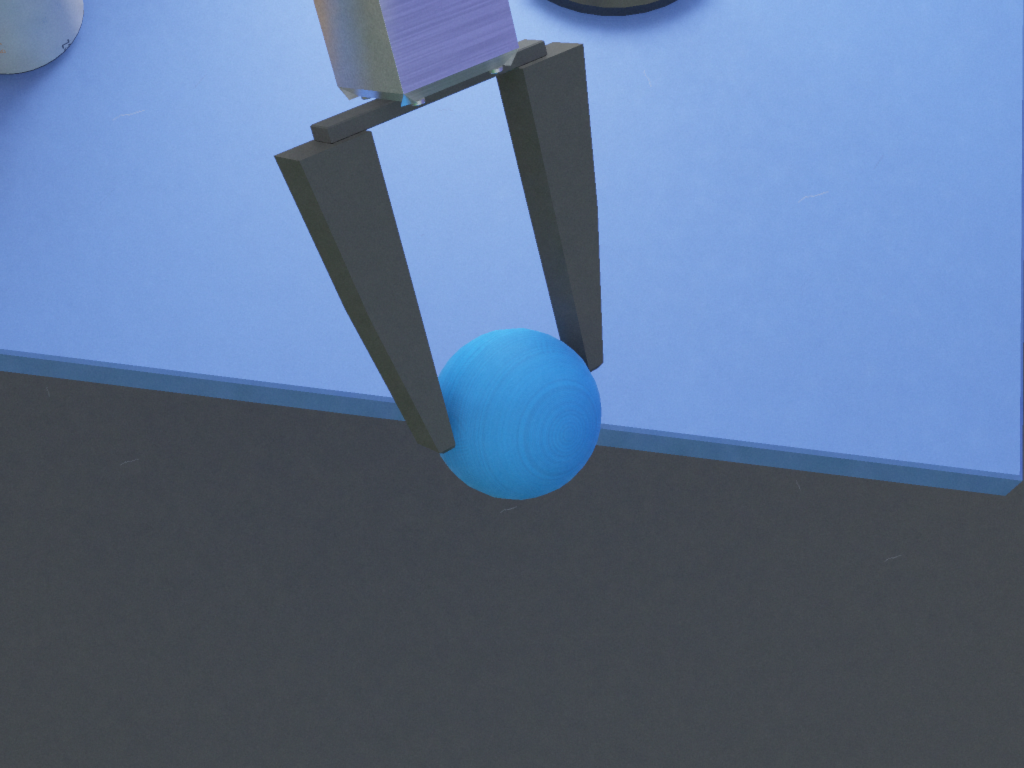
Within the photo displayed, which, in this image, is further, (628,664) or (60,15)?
(628,664)

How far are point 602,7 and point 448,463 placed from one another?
0.337 metres

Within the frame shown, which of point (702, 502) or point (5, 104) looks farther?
point (702, 502)

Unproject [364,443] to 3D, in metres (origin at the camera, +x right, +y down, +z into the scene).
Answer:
(-0.140, 0.057, 1.427)

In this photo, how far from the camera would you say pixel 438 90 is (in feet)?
1.678

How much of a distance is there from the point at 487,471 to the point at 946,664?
924mm

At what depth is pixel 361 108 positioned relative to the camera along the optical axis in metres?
0.516

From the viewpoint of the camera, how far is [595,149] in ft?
2.588

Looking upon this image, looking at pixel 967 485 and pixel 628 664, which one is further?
pixel 628 664

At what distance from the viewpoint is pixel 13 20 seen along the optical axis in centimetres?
75.4

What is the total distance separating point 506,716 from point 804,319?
0.686 meters

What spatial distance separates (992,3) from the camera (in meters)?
0.825

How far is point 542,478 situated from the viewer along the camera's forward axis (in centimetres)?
56.3

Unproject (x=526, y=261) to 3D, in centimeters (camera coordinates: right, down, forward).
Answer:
(0.7, -6.2, 76.5)

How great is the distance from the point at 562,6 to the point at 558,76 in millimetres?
280

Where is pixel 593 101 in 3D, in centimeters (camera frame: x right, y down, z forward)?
(4.3, -15.0, 79.9)

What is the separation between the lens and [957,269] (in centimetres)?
76.8

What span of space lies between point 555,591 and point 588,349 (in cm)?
81.7

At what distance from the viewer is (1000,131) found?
31.37 inches

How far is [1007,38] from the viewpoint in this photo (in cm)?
81.7

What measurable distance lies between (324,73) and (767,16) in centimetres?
24.3
